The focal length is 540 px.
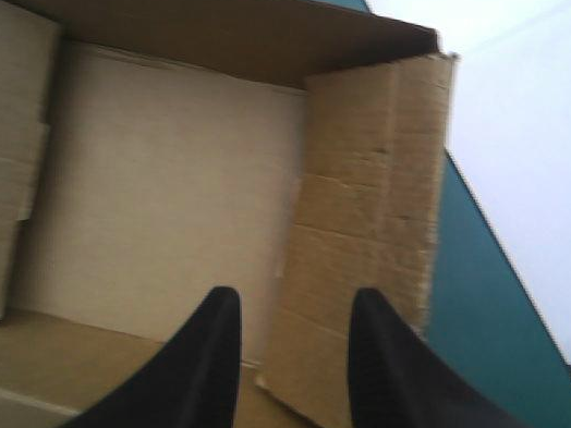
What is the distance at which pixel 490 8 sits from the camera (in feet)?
1.109

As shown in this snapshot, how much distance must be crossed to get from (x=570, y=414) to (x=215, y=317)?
0.855 ft

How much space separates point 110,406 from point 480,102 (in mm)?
312

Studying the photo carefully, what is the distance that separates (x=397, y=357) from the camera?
90mm

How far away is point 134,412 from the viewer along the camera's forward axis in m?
0.074

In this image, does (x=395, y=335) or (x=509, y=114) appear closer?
(x=395, y=335)

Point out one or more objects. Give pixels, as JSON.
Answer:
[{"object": "folded side wall", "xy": [378, 232]}]

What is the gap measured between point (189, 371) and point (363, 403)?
38 millimetres

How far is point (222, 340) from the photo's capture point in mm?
96

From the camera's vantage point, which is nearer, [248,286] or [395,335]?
[395,335]

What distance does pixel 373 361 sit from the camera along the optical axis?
0.096 meters

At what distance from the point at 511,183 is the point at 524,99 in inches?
2.11

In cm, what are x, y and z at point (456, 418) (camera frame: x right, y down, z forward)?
(2.3, 2.7, 7.3)

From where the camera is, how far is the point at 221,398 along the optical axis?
0.100m

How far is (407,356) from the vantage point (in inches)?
3.56

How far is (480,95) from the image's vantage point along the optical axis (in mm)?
334

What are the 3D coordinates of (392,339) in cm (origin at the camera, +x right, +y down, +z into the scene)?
(1.9, 2.2, 9.6)
